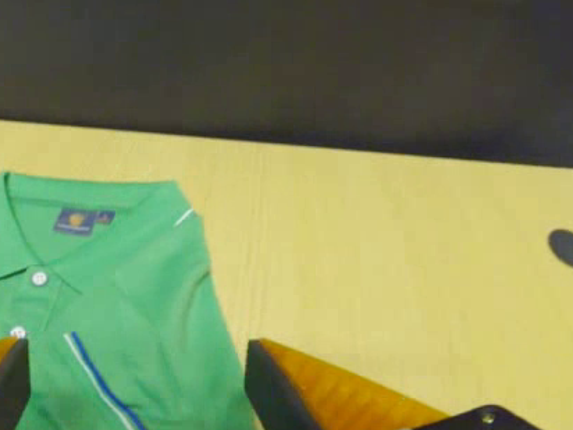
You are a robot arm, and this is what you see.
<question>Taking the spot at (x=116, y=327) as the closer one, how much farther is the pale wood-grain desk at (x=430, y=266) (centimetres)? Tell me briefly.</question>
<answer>Estimated 8.8 cm.</answer>
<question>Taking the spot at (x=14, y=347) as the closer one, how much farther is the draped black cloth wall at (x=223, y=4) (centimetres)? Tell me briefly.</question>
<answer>Estimated 20.6 cm.</answer>
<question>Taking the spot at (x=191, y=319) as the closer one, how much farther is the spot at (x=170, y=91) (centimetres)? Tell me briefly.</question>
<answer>Estimated 14.4 cm.</answer>
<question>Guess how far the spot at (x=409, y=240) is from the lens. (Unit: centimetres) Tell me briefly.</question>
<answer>33.1 cm or so.</answer>
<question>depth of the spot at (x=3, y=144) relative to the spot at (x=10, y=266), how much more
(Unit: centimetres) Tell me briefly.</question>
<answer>Just about 11.8 cm.</answer>
